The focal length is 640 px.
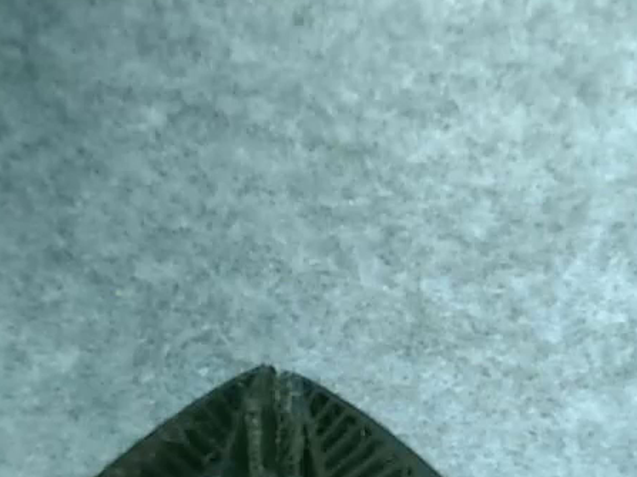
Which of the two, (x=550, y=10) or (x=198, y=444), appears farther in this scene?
(x=550, y=10)

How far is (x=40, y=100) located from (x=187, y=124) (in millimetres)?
25

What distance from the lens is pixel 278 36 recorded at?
0.381 feet

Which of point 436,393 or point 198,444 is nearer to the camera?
point 198,444

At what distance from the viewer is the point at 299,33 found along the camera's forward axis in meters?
0.116

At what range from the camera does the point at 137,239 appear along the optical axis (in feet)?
0.378

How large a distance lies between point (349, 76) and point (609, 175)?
0.052 metres

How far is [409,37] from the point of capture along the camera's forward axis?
4.63 inches

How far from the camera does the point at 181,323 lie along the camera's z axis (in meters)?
0.116

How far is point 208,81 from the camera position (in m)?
0.116

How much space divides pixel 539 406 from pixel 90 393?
0.273 feet

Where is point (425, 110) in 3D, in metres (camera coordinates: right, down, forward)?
(0.019, -0.023, 0.118)

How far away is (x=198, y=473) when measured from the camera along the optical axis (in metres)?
0.091

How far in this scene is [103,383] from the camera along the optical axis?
115mm

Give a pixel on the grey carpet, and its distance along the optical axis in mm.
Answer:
(304, 138), 117 mm

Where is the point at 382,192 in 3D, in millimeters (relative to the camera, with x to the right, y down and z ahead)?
(12, -8, 118)

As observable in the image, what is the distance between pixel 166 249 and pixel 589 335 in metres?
0.080
